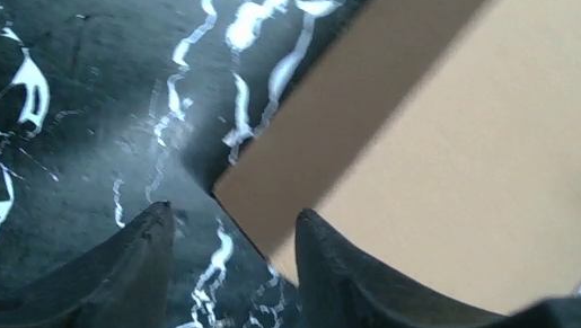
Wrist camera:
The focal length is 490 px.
Point 140,83 sits 0.19 metres from the camera.
The camera is separated from point 130,61 by 0.19 metres.
Point 381,1 appears at a camera distance of 0.22 metres.
Along the camera's viewing axis, point 46,315 is 0.07 metres out.
The camera sees point 264,154 at a depth of 0.21 metres.
